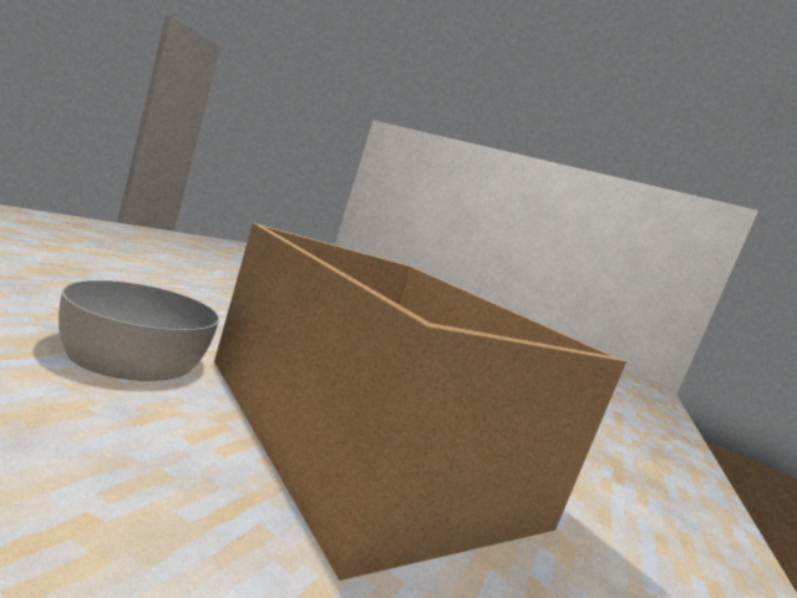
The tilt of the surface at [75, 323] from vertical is 4°.
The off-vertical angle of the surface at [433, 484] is 0°.
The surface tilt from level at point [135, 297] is 86°.
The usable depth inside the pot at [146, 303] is 4 cm.
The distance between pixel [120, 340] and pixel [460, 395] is 24 cm.
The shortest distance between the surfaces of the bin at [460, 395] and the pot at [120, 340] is 1 cm.
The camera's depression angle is 8°.
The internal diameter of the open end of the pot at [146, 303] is 11 cm.
